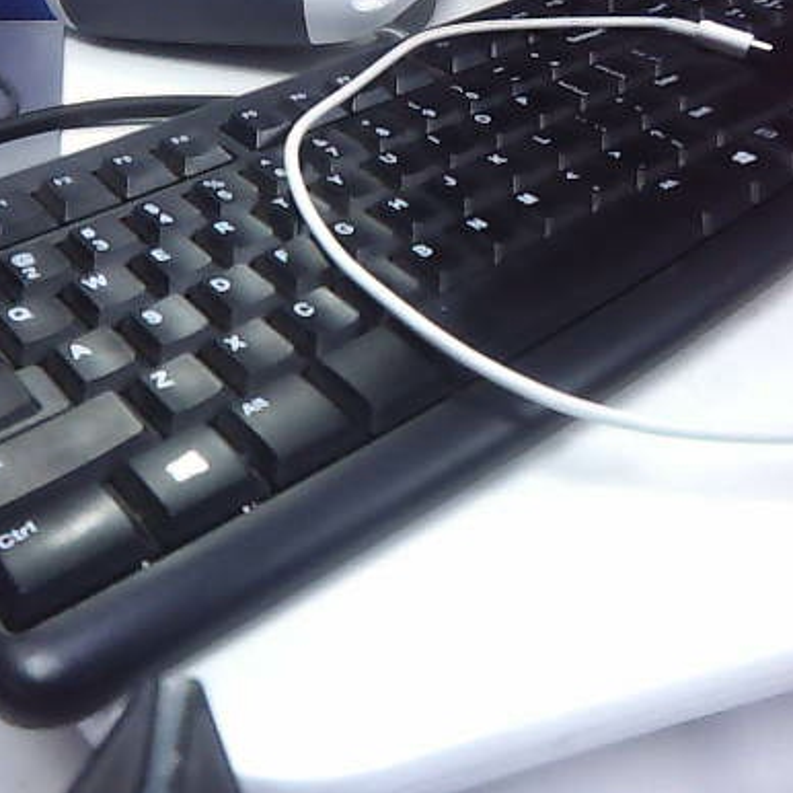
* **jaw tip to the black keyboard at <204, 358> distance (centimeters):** 11
